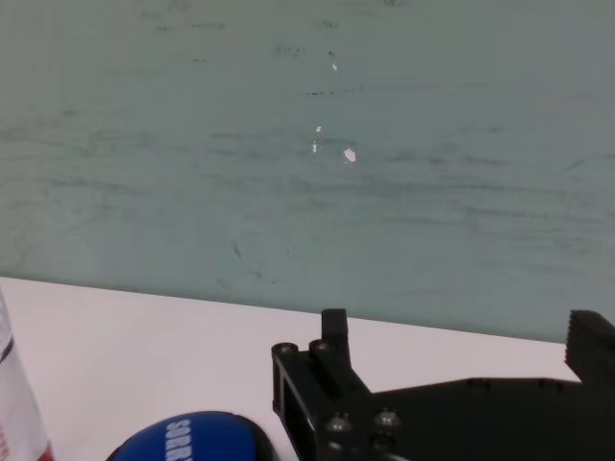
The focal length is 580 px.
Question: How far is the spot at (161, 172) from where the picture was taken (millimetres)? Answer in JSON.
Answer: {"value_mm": 471}

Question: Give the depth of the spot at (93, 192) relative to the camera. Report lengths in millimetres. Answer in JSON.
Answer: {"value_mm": 511}

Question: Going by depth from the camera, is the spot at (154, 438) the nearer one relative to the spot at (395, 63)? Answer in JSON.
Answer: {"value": true}

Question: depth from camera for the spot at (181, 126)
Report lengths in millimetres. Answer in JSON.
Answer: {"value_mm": 446}

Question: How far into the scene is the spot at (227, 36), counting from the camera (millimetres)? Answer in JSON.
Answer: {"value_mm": 403}

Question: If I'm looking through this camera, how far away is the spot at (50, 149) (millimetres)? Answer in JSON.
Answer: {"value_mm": 514}

